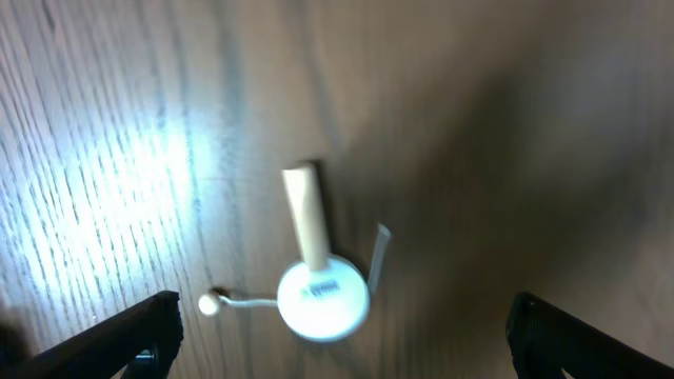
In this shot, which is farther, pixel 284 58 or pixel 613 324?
pixel 613 324

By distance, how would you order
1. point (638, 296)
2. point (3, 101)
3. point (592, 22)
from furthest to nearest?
point (638, 296)
point (592, 22)
point (3, 101)

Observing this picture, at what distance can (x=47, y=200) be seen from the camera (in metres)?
0.175

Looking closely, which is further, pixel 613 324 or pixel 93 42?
pixel 613 324

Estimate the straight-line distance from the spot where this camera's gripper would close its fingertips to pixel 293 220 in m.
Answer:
0.101

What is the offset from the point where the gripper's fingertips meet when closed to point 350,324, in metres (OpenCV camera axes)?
(0.007, 0.044, 0.103)

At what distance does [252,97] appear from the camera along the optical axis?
0.586 feet

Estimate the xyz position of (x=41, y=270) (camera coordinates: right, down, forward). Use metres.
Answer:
(-0.159, 0.042, 0.180)

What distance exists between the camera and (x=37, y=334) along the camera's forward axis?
7.31 inches

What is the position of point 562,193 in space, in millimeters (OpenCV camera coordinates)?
(138, 2, 209)

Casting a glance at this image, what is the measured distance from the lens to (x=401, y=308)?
0.210m

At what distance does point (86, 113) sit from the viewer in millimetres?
170

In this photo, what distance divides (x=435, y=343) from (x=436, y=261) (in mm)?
55

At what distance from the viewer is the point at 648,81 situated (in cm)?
20.4

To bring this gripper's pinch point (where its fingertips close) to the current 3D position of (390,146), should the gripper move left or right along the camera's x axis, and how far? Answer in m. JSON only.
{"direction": "right", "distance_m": 0.029}

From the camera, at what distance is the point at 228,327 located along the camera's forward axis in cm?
19.8

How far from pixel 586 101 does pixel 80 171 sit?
0.933 ft

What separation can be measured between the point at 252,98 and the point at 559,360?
0.165 m

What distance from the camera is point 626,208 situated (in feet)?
0.711

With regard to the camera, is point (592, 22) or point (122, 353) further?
point (592, 22)

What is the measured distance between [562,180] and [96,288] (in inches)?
10.93

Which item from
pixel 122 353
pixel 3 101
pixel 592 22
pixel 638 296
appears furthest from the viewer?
pixel 638 296

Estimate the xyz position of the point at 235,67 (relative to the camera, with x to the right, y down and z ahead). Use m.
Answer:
(-0.054, -0.063, 0.175)

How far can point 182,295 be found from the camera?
19.2 cm

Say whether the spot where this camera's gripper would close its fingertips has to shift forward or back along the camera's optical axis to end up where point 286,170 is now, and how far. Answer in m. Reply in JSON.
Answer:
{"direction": "forward", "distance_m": 0.078}

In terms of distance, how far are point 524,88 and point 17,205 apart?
0.921 feet
